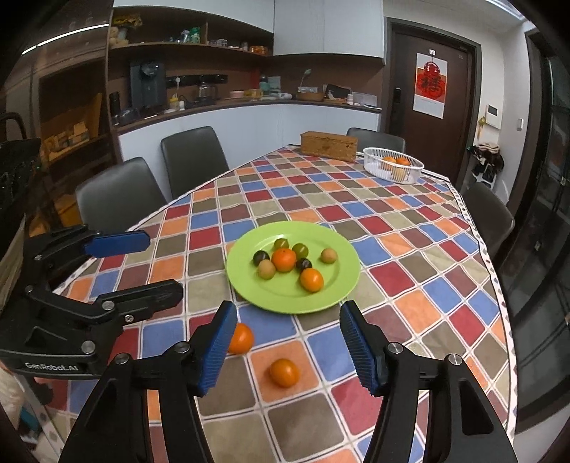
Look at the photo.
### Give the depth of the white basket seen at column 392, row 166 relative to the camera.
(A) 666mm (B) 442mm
A

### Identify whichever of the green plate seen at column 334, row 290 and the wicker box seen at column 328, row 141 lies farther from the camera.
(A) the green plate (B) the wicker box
B

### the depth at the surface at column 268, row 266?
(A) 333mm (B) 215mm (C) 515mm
A

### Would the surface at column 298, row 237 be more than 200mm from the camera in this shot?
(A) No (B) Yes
B

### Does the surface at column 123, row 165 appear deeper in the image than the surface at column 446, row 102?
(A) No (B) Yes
A

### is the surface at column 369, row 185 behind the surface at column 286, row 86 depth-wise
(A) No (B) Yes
A

